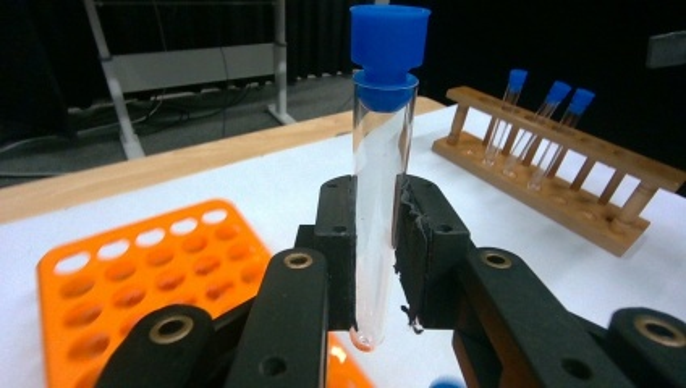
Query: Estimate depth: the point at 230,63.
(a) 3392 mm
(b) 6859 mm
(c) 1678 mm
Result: c
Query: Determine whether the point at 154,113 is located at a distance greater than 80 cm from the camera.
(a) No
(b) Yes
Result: b
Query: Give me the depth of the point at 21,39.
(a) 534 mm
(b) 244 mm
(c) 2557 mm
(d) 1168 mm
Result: d
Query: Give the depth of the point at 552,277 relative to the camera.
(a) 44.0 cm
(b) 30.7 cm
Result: b
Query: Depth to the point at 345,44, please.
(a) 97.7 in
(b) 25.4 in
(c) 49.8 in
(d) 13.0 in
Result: a
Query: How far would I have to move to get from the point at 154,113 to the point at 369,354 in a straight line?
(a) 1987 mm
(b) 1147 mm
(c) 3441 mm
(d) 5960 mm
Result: a
